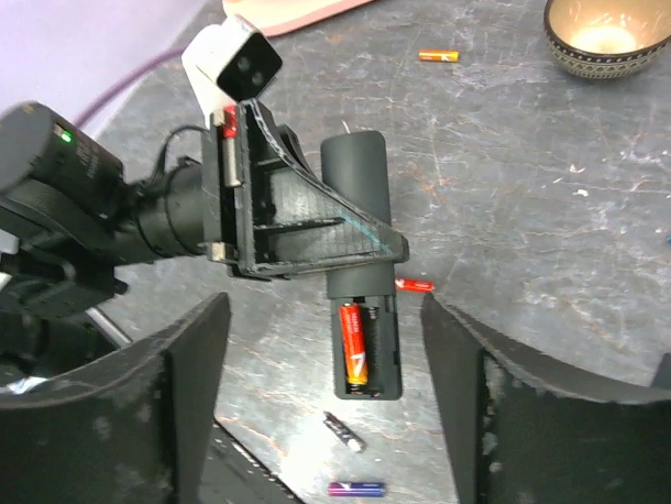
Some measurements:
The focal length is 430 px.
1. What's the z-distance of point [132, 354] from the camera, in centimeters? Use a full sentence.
In this image, the depth of point [132, 354] is roughly 9.3 centimetres.
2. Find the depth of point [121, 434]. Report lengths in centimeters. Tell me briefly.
From the lens, point [121, 434] is about 7.1 centimetres away.
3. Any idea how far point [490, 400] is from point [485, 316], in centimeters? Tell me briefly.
Point [490, 400] and point [485, 316] sit about 29.3 centimetres from each other.
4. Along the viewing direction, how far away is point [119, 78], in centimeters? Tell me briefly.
Point [119, 78] is at a depth of 66.0 centimetres.
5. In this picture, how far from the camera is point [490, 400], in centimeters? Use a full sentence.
The distance from the camera to point [490, 400] comes out to 8.8 centimetres.
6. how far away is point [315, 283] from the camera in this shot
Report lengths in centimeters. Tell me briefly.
The camera sees point [315, 283] at a depth of 42.3 centimetres.
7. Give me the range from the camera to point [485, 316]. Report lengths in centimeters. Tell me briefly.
Point [485, 316] sits 36.4 centimetres from the camera.
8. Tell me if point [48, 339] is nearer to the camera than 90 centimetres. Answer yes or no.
Yes
